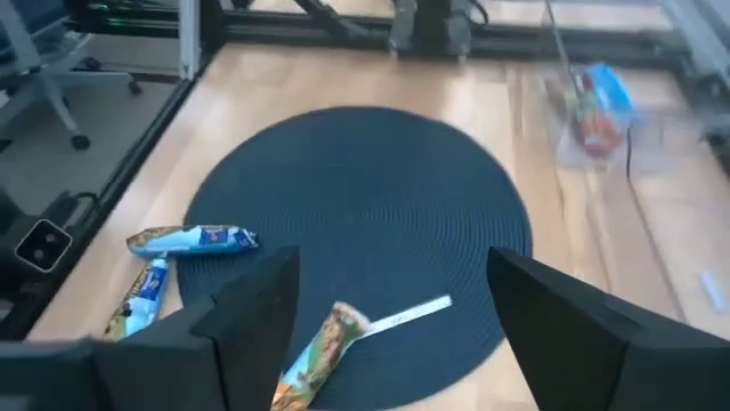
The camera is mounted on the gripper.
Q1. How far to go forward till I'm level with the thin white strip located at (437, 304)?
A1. Around 8 in forward.

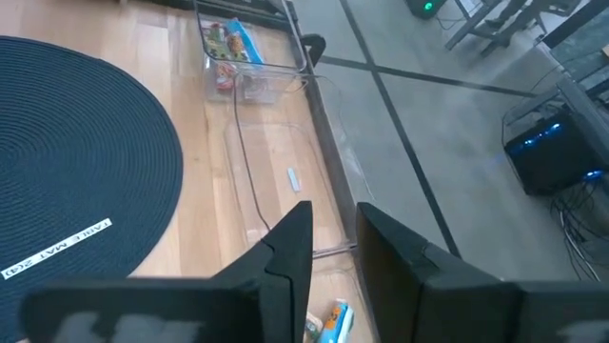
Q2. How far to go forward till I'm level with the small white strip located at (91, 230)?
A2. Around 8 in forward.

